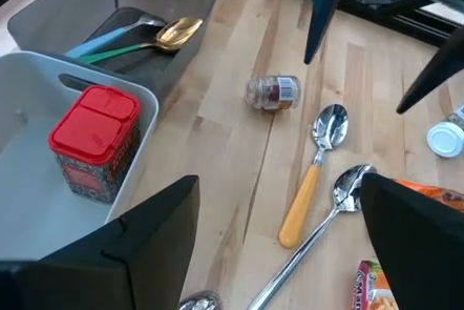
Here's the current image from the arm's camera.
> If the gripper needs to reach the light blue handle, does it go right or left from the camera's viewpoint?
left
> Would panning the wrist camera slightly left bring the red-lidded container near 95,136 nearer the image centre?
yes
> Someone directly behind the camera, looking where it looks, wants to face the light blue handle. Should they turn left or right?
left
